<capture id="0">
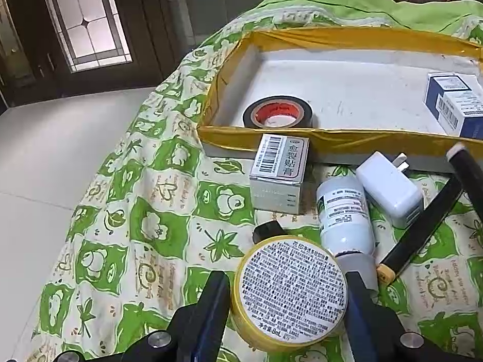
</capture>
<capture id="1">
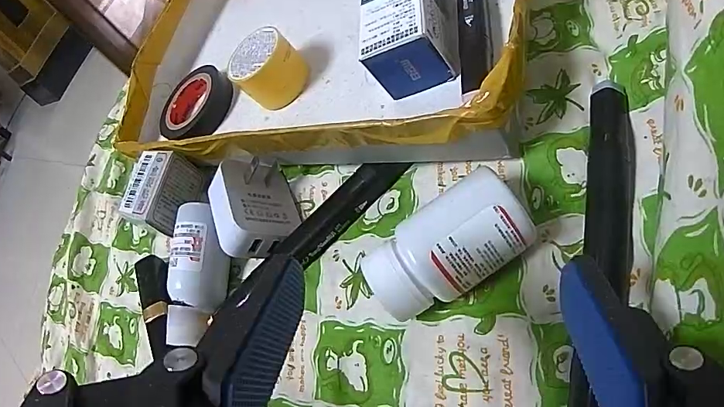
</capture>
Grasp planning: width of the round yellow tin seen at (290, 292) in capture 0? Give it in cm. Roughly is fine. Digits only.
4
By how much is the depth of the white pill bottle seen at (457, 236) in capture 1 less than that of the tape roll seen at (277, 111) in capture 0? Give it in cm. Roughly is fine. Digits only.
13
